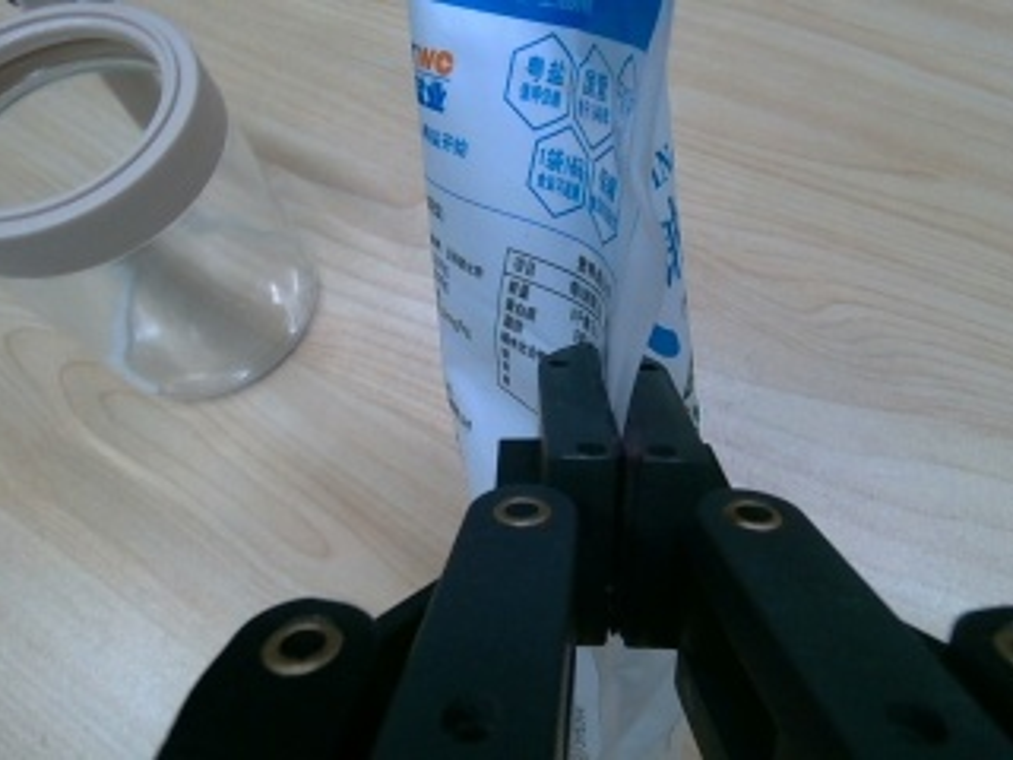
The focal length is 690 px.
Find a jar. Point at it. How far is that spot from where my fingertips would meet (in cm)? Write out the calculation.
Where the fingertips would meet: pixel (594, 420), depth ≈ 11.2 cm
Jar: pixel (147, 251), depth ≈ 17.1 cm
Ahead = object depth - fingertip depth = 17.1 - 11.2 = 5.9 cm
Right of the fingertips ≈ -10.7 cm
Down from the fingertips ≈ -3.9 cm
Total distance = √(ahead² + right² + down²) = √(5.9² + (-10.7)² + (-3.9)²) = 12.8 cm
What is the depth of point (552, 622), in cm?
5.7
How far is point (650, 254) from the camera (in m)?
0.095
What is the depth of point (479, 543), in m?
0.067
